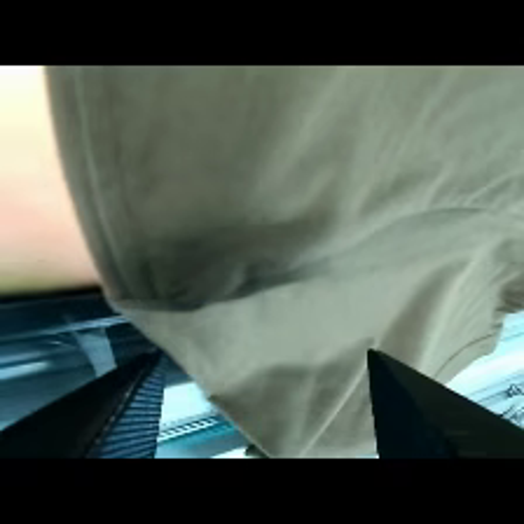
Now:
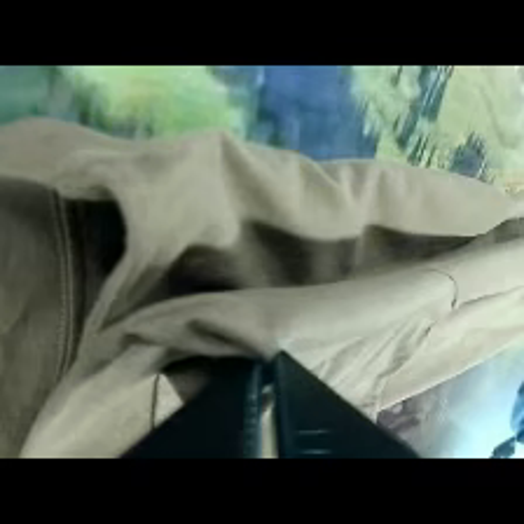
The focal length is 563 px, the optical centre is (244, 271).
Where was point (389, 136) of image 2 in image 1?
out of view
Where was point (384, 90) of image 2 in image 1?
out of view
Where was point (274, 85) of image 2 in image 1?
out of view
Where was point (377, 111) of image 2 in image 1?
out of view
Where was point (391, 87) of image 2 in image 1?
out of view
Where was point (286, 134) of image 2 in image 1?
out of view
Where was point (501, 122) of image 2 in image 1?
out of view
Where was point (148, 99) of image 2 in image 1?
out of view
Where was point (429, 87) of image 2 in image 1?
out of view
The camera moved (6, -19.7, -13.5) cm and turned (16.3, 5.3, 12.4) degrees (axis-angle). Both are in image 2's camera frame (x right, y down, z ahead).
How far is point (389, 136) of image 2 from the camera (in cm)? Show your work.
Match in image 1: out of view, so can't triangulate
Estimated depth ≈ 28.6 cm
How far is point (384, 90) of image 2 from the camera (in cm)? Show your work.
Match in image 1: out of view, so can't triangulate
Estimated depth ≈ 27.0 cm
